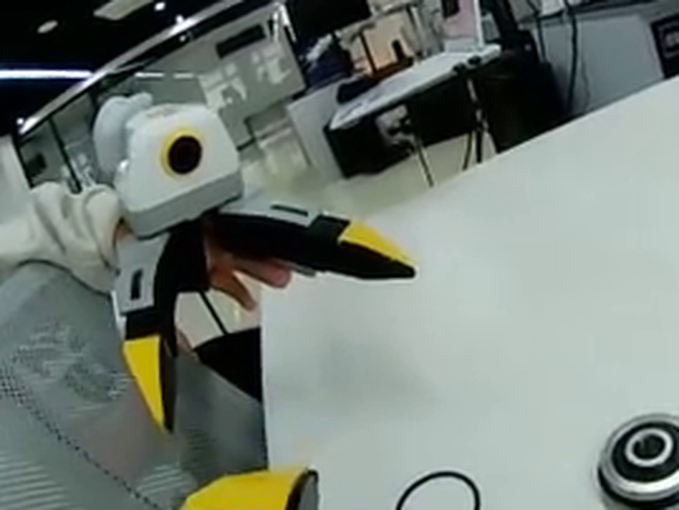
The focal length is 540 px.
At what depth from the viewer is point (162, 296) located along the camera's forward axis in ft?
0.925

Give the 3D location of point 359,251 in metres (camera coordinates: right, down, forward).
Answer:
(0.011, -0.002, 0.300)

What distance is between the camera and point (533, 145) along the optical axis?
1.982 ft

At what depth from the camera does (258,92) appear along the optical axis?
16.094 ft

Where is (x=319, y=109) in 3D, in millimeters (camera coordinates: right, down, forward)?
(-192, -1081, 3992)

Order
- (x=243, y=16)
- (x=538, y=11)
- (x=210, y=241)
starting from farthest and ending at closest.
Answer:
(x=243, y=16) > (x=538, y=11) > (x=210, y=241)

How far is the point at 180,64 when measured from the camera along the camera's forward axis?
5.037 meters

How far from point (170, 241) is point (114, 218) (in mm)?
49

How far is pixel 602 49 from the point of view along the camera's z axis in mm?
2001

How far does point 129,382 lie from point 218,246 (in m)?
0.107

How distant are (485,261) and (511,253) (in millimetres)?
21

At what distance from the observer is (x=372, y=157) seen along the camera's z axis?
4055 millimetres

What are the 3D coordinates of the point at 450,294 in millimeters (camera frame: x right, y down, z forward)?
(82, 29, 388)

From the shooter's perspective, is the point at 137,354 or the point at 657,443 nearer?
the point at 657,443

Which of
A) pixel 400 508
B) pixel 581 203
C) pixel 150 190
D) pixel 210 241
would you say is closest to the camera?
pixel 400 508

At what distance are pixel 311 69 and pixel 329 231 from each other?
3987 mm

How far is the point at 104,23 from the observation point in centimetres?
499.4

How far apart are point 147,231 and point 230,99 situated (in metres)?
4.921

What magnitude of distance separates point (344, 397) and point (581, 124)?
1.524ft

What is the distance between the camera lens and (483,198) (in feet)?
1.726

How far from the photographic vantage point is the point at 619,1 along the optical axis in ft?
6.088

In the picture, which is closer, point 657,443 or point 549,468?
point 657,443

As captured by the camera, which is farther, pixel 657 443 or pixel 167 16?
pixel 167 16
